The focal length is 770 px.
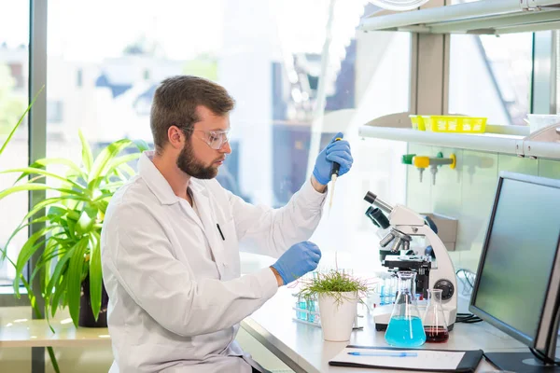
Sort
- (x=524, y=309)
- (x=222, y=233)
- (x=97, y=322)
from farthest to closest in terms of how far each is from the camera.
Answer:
(x=97, y=322) → (x=222, y=233) → (x=524, y=309)

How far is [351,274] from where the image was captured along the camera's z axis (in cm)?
222

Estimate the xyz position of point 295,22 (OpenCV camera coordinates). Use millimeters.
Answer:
(69, -736, 3479)

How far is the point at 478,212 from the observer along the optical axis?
8.92ft

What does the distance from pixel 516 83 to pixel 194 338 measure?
6.33 feet

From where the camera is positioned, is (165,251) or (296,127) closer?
(165,251)

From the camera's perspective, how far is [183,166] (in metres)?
2.22

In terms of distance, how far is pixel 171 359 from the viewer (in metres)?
2.09

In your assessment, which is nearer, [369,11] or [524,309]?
[524,309]

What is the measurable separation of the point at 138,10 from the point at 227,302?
1.76m

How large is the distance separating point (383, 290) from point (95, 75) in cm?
161

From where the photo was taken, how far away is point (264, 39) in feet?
11.3

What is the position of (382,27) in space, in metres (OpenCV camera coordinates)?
(0.36, -0.57, 2.76)

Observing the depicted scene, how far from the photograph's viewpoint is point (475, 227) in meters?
2.73

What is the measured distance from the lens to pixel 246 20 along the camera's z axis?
135 inches

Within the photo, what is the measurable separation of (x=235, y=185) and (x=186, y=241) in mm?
1293

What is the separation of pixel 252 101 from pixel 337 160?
120 cm

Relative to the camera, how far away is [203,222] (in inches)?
90.3

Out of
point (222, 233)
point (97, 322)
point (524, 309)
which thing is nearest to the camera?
point (524, 309)

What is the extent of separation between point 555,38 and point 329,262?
1344 mm

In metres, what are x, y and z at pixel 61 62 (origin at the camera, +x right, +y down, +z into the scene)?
(-0.92, -0.52, 3.26)

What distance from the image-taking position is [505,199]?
2031 mm

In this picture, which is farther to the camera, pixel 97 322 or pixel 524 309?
pixel 97 322
